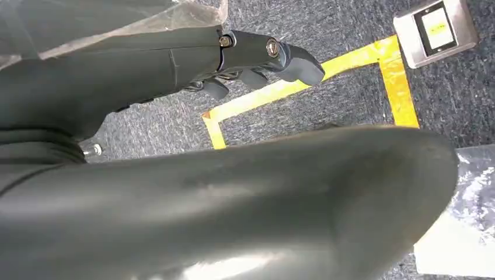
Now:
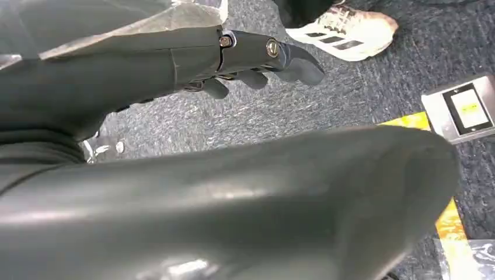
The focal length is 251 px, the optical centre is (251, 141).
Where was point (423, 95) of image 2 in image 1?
[395, 18]
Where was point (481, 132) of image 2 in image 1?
[446, 51]
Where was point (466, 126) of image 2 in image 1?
[433, 47]
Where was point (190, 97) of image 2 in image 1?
hidden
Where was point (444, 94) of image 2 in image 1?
[415, 15]
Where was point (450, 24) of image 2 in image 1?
out of view
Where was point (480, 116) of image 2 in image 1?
[446, 36]
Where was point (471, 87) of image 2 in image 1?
[442, 6]
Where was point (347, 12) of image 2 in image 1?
out of view
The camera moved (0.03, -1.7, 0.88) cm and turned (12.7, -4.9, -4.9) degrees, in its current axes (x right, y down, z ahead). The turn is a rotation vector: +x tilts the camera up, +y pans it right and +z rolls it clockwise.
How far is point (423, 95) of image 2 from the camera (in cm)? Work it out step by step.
Same point in image 1: (395, 18)
Lens distortion: small
With the camera's turn undone = (395, 18) rotated by (-12.7, 4.9, 4.9) degrees = (420, 89)
Shift in y = 89 - 95 = -6 px, too small to triangulate
Depth by eye ≈ 52.5 cm
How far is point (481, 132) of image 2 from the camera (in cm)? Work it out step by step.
Same point in image 1: (446, 51)
Lens distortion: small
With the camera's turn undone = (446, 51) rotated by (-12.7, 4.9, 4.9) degrees = (477, 124)
Shift in y = 124 - 132 = -8 px, too small to triangulate
Depth by eye ≈ 47.5 cm
